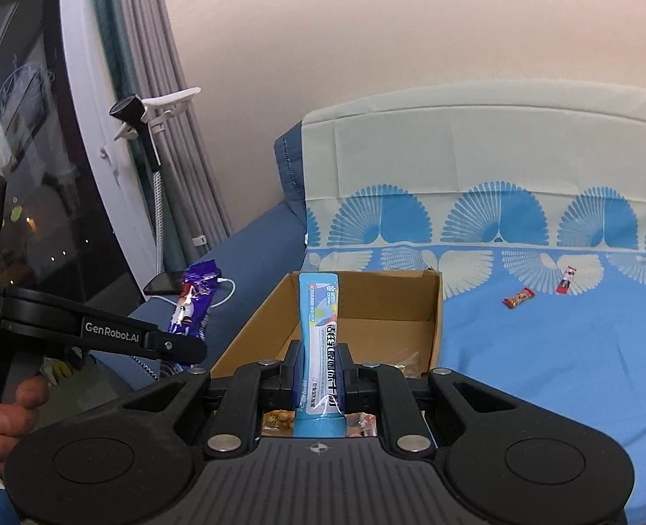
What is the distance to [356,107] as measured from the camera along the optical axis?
779mm

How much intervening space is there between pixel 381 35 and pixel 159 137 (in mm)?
733

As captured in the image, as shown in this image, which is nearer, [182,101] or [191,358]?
[191,358]

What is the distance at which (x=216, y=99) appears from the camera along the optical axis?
1.058 meters

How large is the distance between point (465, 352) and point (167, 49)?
1339mm

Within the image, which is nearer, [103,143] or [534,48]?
[534,48]

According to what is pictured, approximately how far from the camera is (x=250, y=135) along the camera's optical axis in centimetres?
108.5

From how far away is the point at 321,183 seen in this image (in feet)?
2.784

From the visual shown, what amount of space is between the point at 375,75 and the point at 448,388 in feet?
3.183

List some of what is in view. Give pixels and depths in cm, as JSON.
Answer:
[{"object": "clip-on holder", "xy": [169, 101], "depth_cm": 75.0}, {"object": "light blue snack stick", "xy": [320, 321], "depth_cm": 14.0}]

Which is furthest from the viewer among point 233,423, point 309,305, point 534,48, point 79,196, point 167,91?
point 79,196

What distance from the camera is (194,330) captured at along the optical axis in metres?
0.217

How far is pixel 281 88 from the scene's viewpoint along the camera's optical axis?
0.961 metres

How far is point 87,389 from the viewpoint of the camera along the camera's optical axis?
137.7 cm

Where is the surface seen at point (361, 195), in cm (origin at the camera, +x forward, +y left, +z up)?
(81.5, -9.9, 17.3)

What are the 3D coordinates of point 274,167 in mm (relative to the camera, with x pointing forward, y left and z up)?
(1116, 173, 343)

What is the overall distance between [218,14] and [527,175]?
1.132 metres

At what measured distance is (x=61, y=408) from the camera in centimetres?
126.1
